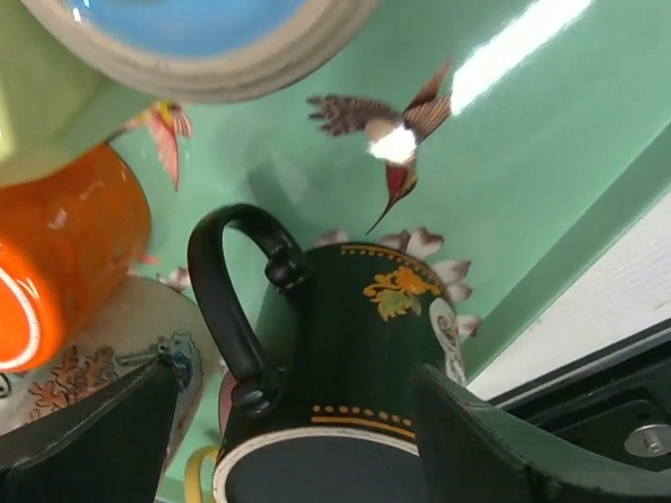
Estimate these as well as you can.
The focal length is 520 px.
1. To close up the packing gap between the gripper and the dragon-patterned mug at (148, 318), which direction should the dragon-patterned mug at (148, 318) be pushed, as seen from the camera, left or right?
right
2. For the dragon-patterned mug at (148, 318) and the orange mug at (3, 272) to be equally far from the camera by moving only the orange mug at (3, 272), should the orange mug at (3, 272) go away from the camera or toward the camera?
away from the camera
3. After rotating the frame by 180°, which direction from the dragon-patterned mug at (148, 318), right or left, would you look to find the orange mug at (3, 272)?
right
4. To slide the orange mug at (3, 272) to the horizontal centre of the photo, which way should it move, left or right?
right
5. If both were the same real size, which would look bigger in the photo: the dragon-patterned mug at (148, 318) or the orange mug at (3, 272)?
the orange mug
